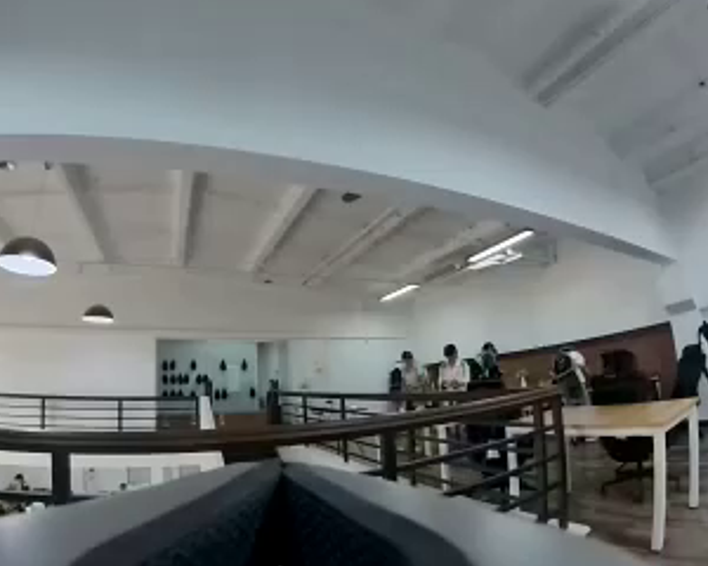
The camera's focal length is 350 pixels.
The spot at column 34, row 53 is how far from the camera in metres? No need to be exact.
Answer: about 1.2 meters
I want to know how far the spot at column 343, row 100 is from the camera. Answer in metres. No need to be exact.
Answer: about 1.9 meters
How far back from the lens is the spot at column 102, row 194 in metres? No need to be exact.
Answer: about 4.2 meters
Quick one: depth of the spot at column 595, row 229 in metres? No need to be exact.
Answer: about 3.0 meters
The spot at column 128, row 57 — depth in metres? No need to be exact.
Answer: about 1.4 meters
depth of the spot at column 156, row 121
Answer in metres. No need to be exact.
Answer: about 1.4 meters
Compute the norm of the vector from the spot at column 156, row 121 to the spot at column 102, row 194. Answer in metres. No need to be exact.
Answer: about 3.9 meters
